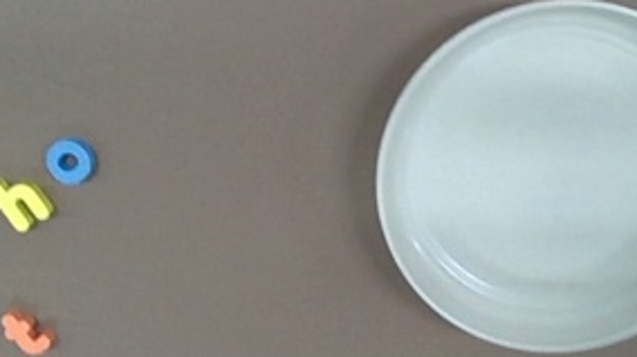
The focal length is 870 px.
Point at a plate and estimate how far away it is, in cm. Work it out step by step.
Location: (561, 167)
Edge pixels: (561, 1), (561, 351)
Size in the image = 351 - 1 = 350 px
Physical size ~ 19.9 cm
Distance = focal length * physical size / size in the image = 870 * 19.9 / 350 = 49.5 cm
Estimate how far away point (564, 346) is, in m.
0.495
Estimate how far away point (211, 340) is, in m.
0.521
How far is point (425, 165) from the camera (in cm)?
48.3
